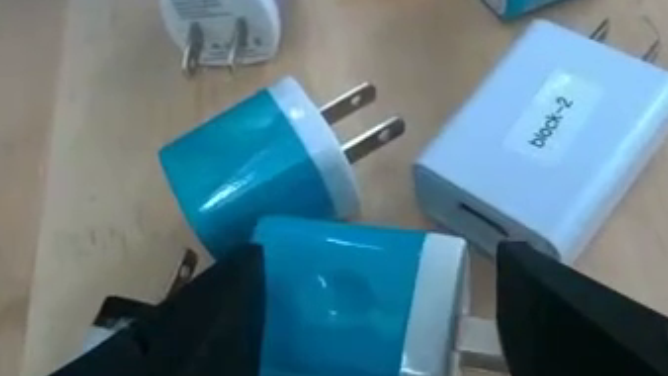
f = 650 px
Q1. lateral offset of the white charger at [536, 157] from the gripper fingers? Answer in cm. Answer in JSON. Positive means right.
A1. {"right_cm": 2.9}

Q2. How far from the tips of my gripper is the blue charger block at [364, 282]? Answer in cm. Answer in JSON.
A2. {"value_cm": 0.6}

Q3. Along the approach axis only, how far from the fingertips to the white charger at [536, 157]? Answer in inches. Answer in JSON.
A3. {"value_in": 0.9}

